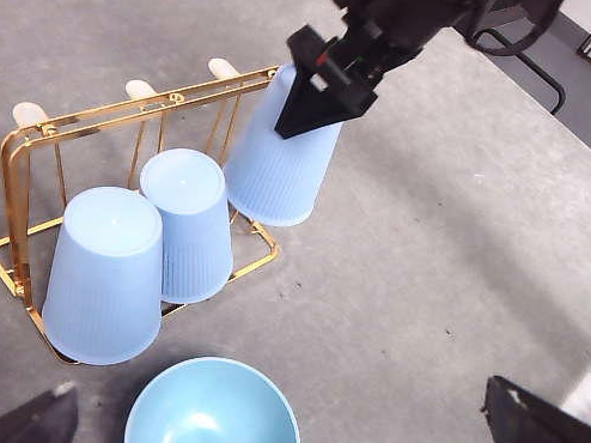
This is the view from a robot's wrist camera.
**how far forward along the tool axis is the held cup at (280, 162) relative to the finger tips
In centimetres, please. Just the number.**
30.6

